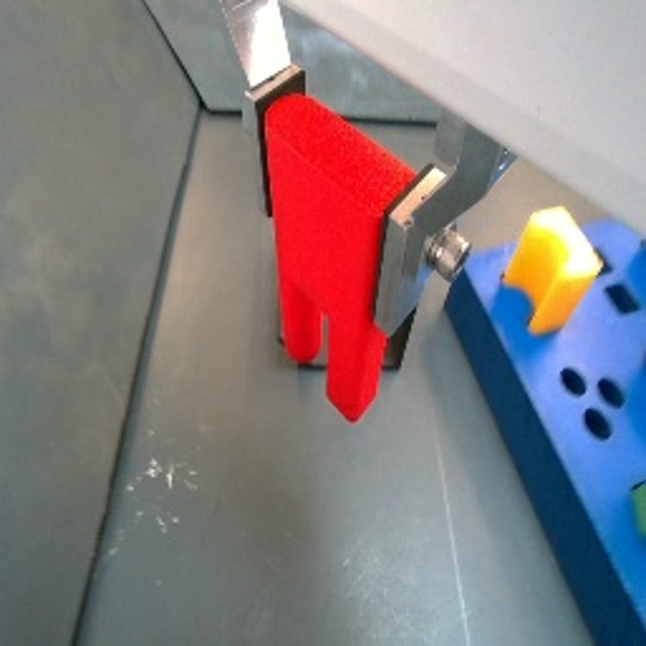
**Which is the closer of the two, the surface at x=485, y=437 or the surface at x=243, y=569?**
The surface at x=243, y=569.

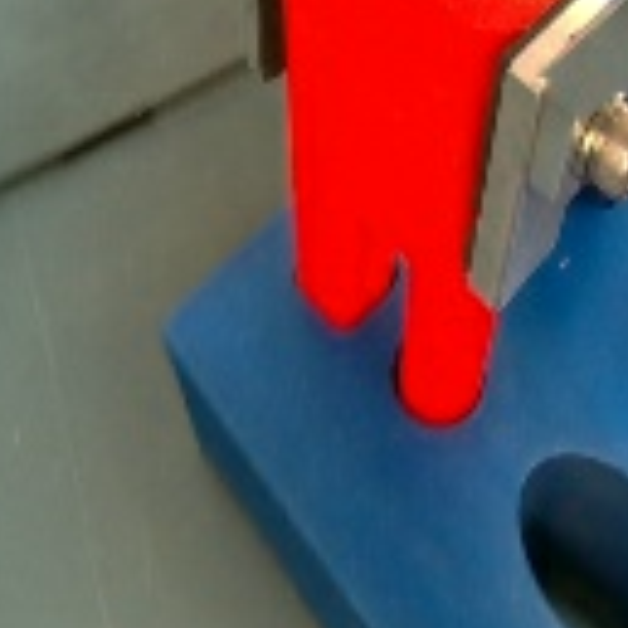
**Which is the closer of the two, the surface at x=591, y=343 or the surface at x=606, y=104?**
The surface at x=606, y=104.

